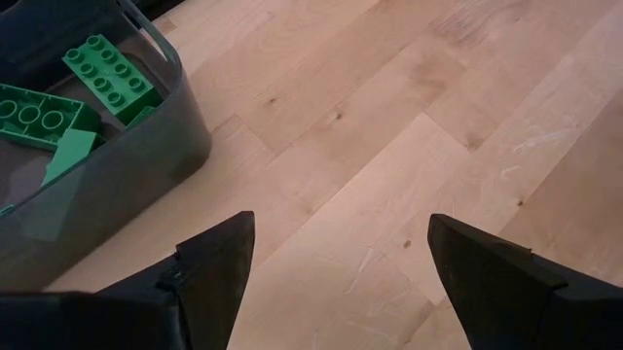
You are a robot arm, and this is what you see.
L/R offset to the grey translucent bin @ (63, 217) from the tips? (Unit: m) Left: 0.133m
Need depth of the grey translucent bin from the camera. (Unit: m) Approx. 0.153m
